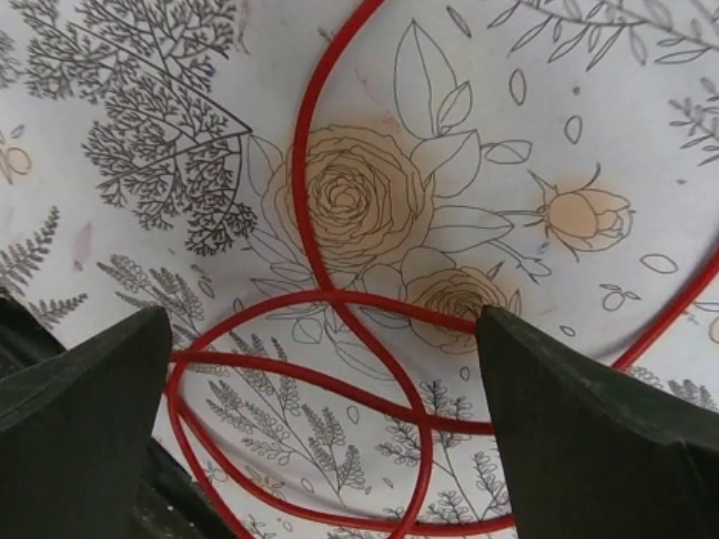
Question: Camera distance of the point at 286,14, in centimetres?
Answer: 12.9 cm

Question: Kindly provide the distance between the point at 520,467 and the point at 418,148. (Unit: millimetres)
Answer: 72 mm

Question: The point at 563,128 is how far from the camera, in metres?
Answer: 0.133 m

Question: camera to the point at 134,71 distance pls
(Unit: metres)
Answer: 0.140 m

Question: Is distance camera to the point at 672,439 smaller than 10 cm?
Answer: yes

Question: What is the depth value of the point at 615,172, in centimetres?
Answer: 13.6 cm

